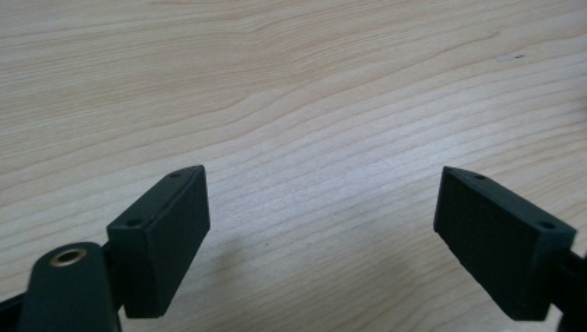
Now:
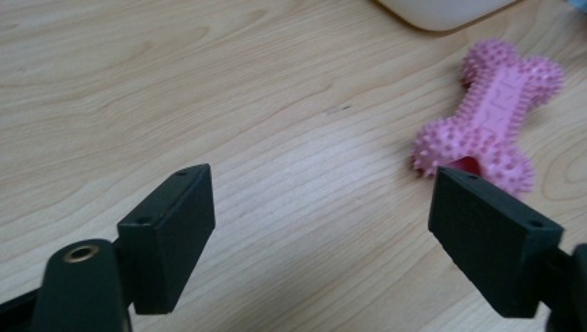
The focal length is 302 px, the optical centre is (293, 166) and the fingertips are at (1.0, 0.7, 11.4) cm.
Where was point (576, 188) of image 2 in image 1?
out of view
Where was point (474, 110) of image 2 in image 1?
out of view
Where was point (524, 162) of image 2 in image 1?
out of view
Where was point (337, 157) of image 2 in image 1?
[514, 104]
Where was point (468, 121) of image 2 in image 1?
out of view
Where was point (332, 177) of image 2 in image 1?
[510, 124]
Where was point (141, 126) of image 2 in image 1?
[299, 50]
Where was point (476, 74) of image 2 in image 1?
out of view
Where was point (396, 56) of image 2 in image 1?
[573, 10]
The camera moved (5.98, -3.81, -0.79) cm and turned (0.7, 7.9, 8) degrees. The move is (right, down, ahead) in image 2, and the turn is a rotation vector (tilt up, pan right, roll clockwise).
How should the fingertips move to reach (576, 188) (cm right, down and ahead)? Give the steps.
Match in image 1: out of view, so can't triangulate
Depth ≈ 17.3 cm
Right of the camera ≈ 16.4 cm
Down from the camera ≈ 1.3 cm
From the fingertips = (right, down, depth) - fingertips = (16.4, 1.3, 17.3) - (1.0, 0.7, 11.4) = (15.4, 0.6, 5.9) cm
Is that point where the fingertips would close? no
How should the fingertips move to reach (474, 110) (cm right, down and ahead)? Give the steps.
Match in image 1: out of view, so can't triangulate
Depth ≈ 16.1 cm
Right of the camera = (x - centre x) × depth / focal length = (474 - 293) × 16.1 / 302 = 9.6 cm
Down from the camera = (y - centre y) × depth / focal length = (110 - 166) × 16.1 / 302 = -3.0 cm
From the fingertips = (right, down, depth) - fingertips = (9.6, -3.0, 16.1) - (1.0, 0.7, 11.4) = (8.6, -3.7, 4.7) cm
Is that point where the fingertips would close? no
